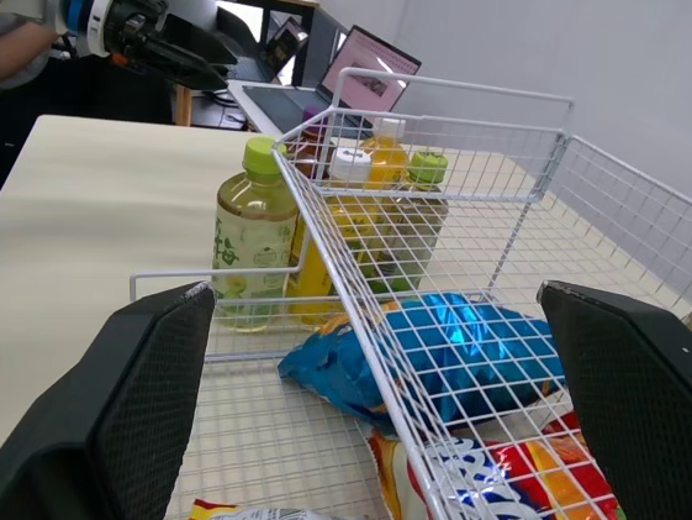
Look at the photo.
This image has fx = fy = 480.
the spot at pixel column 265, row 151 camera depth ... 31.8 centimeters
the spot at pixel column 370, row 487 camera distance ... 29.0 centimeters
the spot at pixel column 15, row 56 camera range ... 94.0 centimeters
the spot at pixel column 189, row 321 depth value ... 8.6 centimeters
measured distance the spot at pixel column 370, row 487 to the spot at pixel column 38, row 309 ... 27.3 centimeters
the spot at pixel column 38, row 309 distance to camera ... 35.9 centimeters
the spot at pixel column 602, row 431 distance from lens ... 8.1 centimeters
